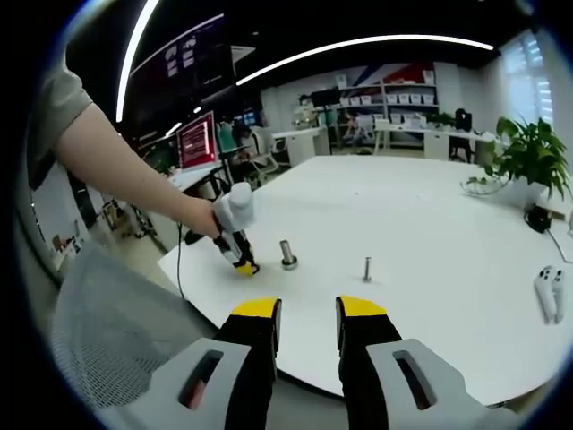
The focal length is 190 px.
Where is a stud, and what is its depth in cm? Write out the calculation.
Pixel: (287, 253)
Endpoints: (279, 242), (292, 268)
Size in pixels = √((292 − 279)² + (268 − 242)²) = 29 px
Real size ≈ 6.4 cm
Depth = focal length × real size / size in pixels = 190 × 6.4 / 29 = 41.9 cm
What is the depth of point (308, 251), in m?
0.447
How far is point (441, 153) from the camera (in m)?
2.122
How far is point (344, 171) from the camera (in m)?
0.927
